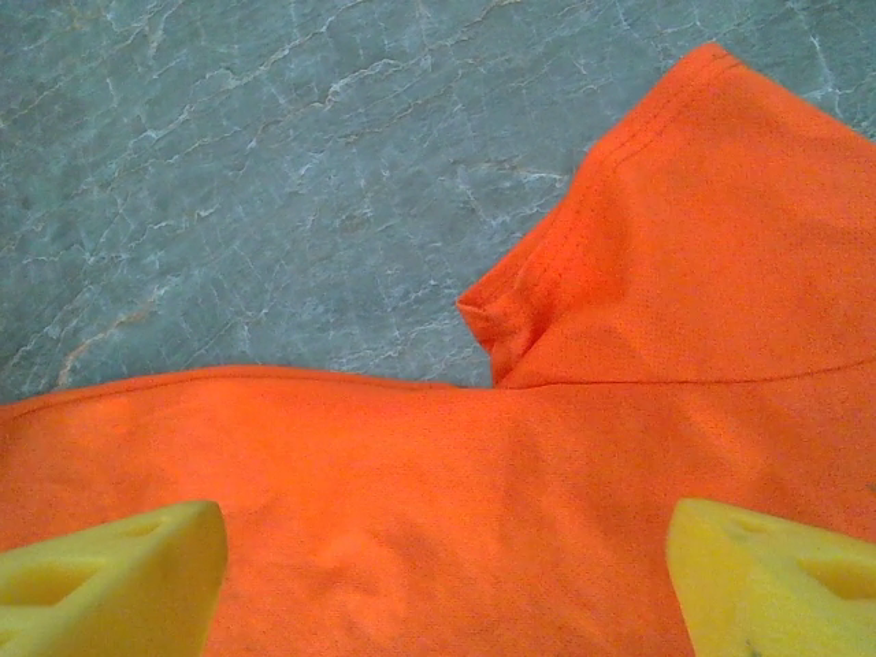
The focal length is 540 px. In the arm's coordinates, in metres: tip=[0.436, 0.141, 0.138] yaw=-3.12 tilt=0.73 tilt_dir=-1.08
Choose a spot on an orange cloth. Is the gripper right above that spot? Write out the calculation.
Orange cloth: pixel (676, 331)
Where the gripper would land: (559, 471)
Gap right in the image ≈ 0.044 m
Gap up in the image ≈ 0.049 m
Image right, in the arm's axes = (cos(yaw), sin(yaw)) = (cos(-3.12), sin(-3.12)) = (-1.000, -0.022)
Image up, in the arm's axes = (-sin(yaw), cos(yaw)) = (0.022, -1.000)
Move = gap right · image right + gap up · image up = 0.044 · (-1.000, -0.022) + 0.049 · (0.022, -1.000) = (-0.043, -0.050) m
Target = tip + move = (0.436, 0.141) + (-0.043, -0.050) = (0.393, 0.091) m
Distance to move = √((-0.043)² + (-0.050)²) = 0.066 m
Lined up (within 0.02 m)? 0.066 ≥ 0.02, so no
